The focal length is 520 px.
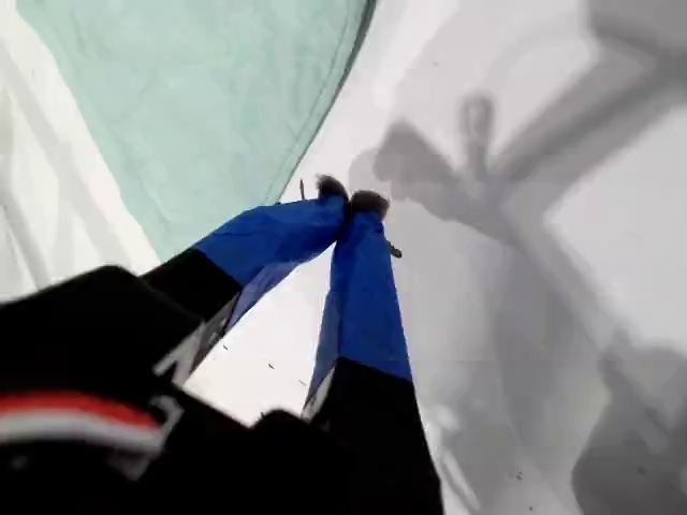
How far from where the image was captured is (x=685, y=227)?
0.10m
